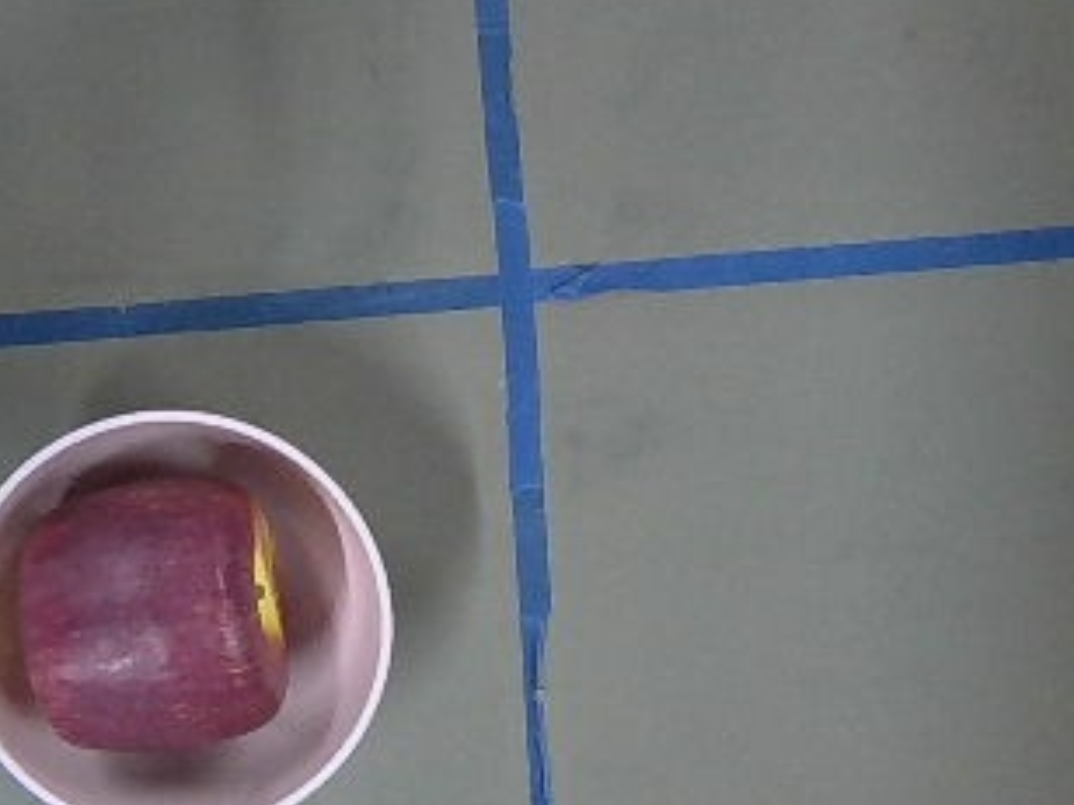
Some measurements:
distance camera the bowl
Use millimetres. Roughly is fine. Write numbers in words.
four hundred sixty-three millimetres
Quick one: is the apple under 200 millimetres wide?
yes
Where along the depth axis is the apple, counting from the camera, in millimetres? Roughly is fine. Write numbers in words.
four hundred twenty-two millimetres
